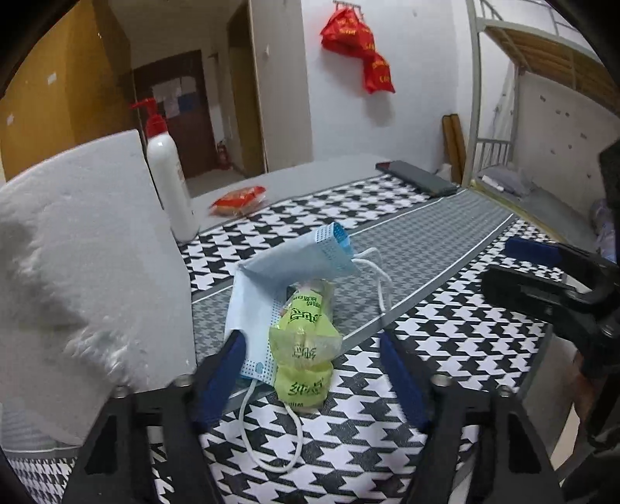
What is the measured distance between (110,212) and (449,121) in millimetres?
2378

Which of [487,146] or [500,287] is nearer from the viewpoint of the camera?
[500,287]

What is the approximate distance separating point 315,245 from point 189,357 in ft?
0.390

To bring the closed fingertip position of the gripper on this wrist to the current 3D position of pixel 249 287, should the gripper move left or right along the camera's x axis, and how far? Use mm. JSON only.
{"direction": "left", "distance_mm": 47}

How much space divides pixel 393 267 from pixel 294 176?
28.7 cm

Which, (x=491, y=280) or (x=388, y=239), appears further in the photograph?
(x=388, y=239)

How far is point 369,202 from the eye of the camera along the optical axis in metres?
0.324

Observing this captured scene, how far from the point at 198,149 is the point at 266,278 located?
374.3cm

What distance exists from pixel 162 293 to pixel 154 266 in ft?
0.064

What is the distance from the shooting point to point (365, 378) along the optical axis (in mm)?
140

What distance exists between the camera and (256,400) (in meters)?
0.133

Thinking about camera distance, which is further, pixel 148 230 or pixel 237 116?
pixel 237 116

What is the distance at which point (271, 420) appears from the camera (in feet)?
0.402

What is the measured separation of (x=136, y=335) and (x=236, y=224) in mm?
233

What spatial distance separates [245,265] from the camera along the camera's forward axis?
0.573 feet

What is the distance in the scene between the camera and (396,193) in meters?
0.345

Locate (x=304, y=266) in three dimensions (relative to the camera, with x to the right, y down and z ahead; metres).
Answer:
(-0.005, -0.002, 0.155)

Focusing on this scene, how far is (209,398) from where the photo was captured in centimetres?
6.8

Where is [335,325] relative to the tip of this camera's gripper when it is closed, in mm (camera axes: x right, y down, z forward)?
(18, 7, 43)

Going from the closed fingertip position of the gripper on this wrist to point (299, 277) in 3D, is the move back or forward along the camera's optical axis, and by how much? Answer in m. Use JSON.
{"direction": "forward", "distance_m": 0.034}

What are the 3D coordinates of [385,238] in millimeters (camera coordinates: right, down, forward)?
(81, -35, 255)

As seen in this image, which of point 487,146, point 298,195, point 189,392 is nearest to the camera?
point 189,392

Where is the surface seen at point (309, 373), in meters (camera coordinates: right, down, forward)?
(-0.001, 0.053, 0.115)

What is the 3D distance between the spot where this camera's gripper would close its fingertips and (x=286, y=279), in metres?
0.053

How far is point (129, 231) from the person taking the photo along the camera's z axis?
10.9cm

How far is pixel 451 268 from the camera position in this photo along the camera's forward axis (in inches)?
8.27

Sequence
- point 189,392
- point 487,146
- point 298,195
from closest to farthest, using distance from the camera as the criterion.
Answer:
1. point 189,392
2. point 298,195
3. point 487,146
